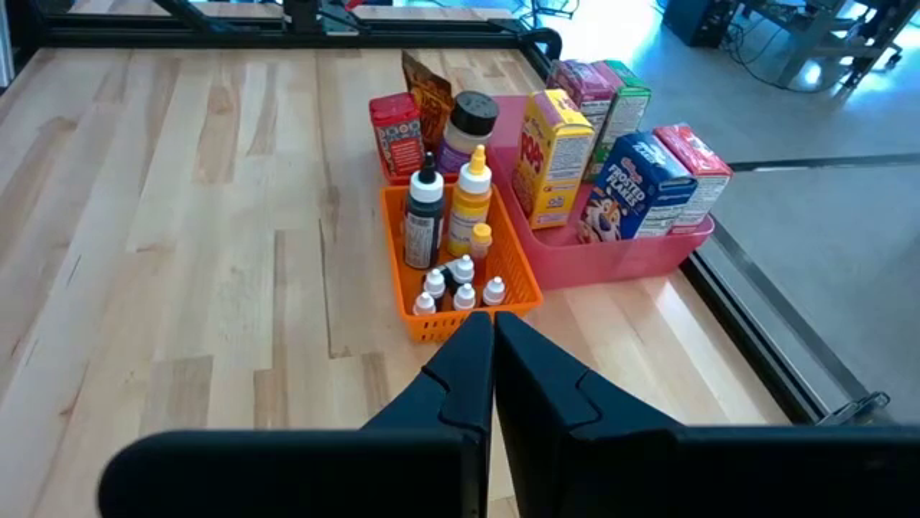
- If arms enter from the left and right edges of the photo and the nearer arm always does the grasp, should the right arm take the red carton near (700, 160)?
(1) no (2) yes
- (2)
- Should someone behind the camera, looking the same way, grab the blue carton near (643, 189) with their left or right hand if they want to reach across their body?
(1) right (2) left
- (2)
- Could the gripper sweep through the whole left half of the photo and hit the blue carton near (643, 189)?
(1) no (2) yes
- (1)
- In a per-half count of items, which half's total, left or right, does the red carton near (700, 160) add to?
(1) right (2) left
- (1)
